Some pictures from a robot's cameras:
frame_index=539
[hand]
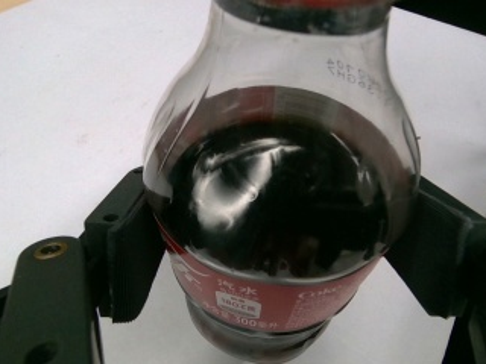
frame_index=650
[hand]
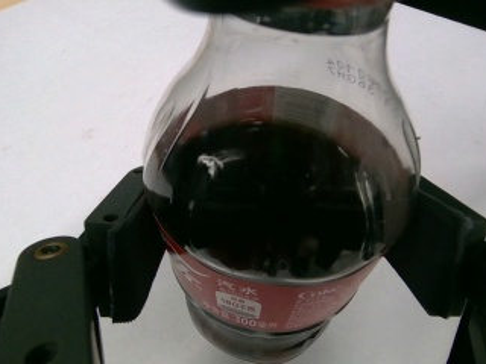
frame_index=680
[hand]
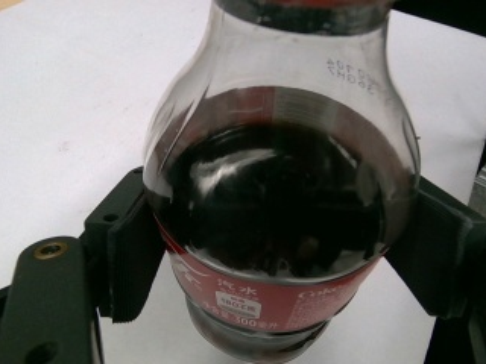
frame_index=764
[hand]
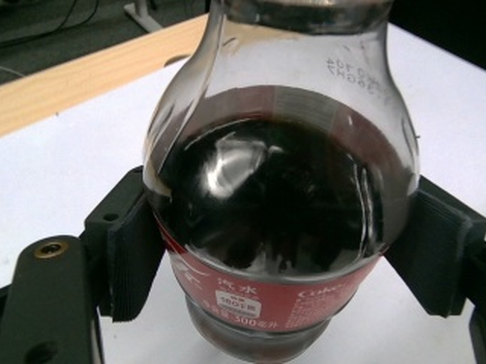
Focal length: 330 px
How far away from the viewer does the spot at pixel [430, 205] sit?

8.1 cm

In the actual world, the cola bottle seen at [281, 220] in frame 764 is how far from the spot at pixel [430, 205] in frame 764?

4.2 cm

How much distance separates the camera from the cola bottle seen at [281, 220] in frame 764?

6.5 cm

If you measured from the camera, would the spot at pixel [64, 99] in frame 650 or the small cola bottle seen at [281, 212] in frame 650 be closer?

the small cola bottle seen at [281, 212] in frame 650

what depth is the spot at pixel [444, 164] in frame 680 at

26.1 cm

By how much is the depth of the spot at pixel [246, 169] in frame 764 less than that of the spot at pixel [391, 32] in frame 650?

30.2 cm

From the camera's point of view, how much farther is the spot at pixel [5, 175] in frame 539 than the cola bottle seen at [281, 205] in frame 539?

16.9 cm

